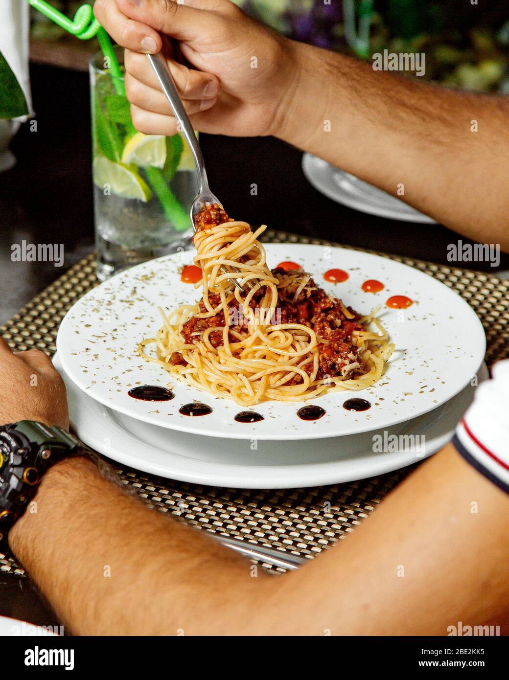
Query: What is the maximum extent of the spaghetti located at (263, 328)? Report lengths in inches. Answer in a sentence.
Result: The true length of the spaghetti located at (263, 328), not its pixel size, is 5.7 in.
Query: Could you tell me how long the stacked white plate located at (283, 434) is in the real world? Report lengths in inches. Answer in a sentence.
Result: Along its longest axis, the stacked white plate located at (283, 434) measures 9.5 in.
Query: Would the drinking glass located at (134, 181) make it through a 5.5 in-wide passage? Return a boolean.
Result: true
